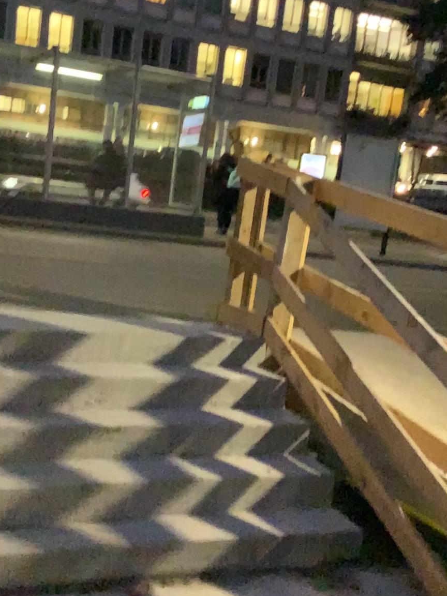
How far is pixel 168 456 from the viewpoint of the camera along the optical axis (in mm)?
3960

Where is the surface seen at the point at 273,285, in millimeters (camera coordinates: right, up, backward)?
(289, 71, -4764)

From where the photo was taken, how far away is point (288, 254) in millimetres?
4727

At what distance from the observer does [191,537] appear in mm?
3571

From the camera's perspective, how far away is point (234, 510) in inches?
149

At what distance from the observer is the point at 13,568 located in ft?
10.4

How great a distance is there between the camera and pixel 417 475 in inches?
146

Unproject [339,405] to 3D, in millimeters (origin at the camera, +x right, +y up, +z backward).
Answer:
(605, -563, -4293)

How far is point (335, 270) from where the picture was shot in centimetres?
419

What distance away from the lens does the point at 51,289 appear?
189 inches

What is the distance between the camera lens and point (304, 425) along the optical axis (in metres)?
4.49

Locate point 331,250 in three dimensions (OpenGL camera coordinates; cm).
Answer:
(56, 24, -426)
